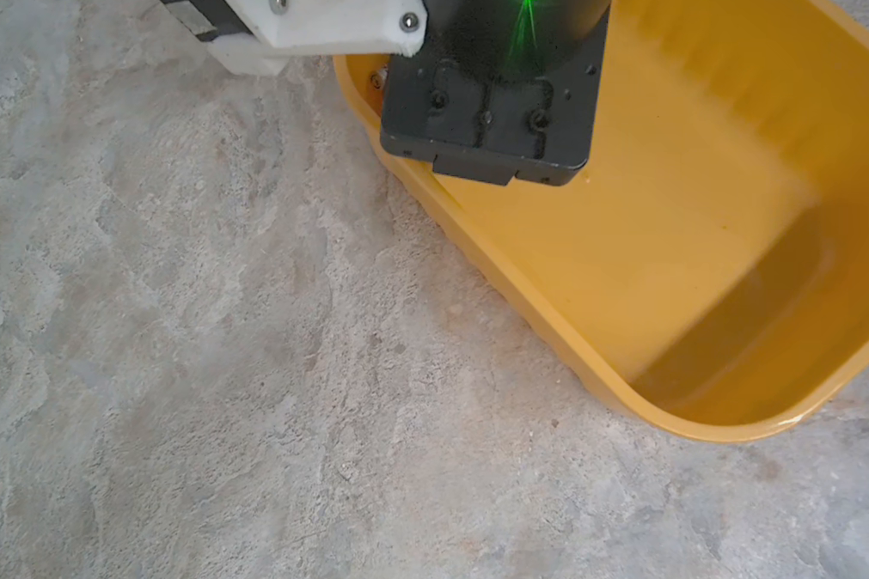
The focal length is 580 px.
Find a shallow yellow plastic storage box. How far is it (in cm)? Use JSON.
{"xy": [768, 222], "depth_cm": 27.3}
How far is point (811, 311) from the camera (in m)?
0.254
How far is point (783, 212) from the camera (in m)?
0.273
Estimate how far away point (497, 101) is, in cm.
18.3
